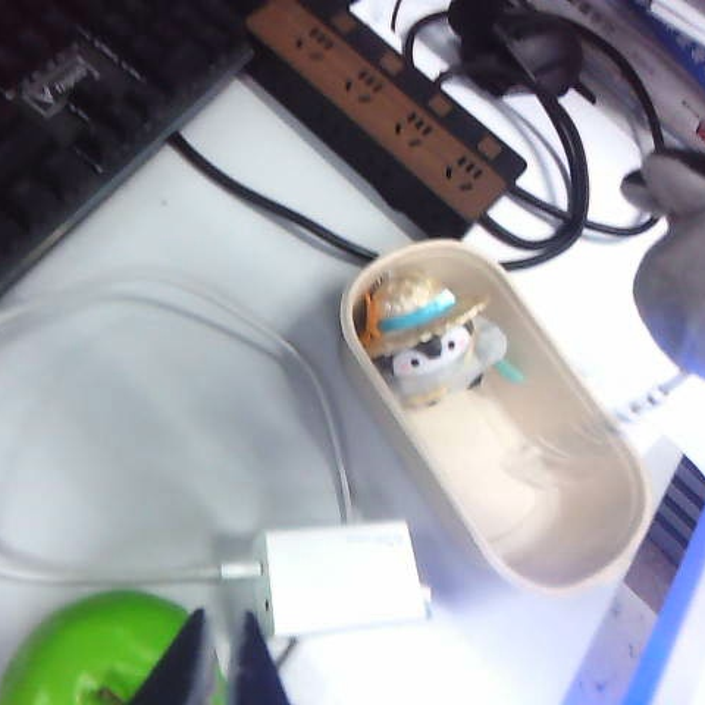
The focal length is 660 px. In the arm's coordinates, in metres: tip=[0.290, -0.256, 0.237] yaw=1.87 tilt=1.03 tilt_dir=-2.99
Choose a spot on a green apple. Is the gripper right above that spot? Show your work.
Green apple: at (91, 654)
Going straight down, the gripper lands at: (139, 690)
Gap right in the image ≈ -0.020 m
Gap up in the image ≈ 0.006 m
Image right, in the arm's axes = (cos(yaw), sin(yaw)) = (cos(1.87), sin(1.87)) = (-0.295, 0.956)
Image up, in the arm's axes = (-sin(yaw), cos(yaw)) = (-0.956, -0.295)
Move = gap right × image right + gap up × image up = -0.020 × (-0.295, 0.956) + 0.006 × (-0.956, -0.295) = (0.000, -0.021) m
Target = tip + move = (0.290, -0.256) + (0.000, -0.021) = (0.290, -0.277) m
Distance to move = √(0.000² + (-0.021)²) = 0.021 m
Lined up (within 0.02 m)? 0.021 ≥ 0.02, so no
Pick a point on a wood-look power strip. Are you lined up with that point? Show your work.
Wood-look power strip: at (434, 162)
Going straight down, the gripper lands at: (139, 690)
Gap right in the image ≈ 0.139 m
Gap up in the image ≈ 0.293 m
Image right, in the arm's axes = (cos(yaw), sin(yaw)) = (cos(1.87), sin(1.87)) = (-0.295, 0.956)
Image up, in the arm's axes = (-sin(yaw), cos(yaw)) = (-0.956, -0.295)
Move = gap right × image right + gap up × image up = 0.139 × (-0.295, 0.956) + 0.293 × (-0.956, -0.295) = (-0.321, 0.046) m
Target = tip + move = (0.290, -0.256) + (-0.321, 0.046) = (-0.031, -0.210) m
Distance to move = √((-0.321)² + 0.046²) = 0.324 m
Lined up (within 0.02 m)? 0.324 ≥ 0.02, so no
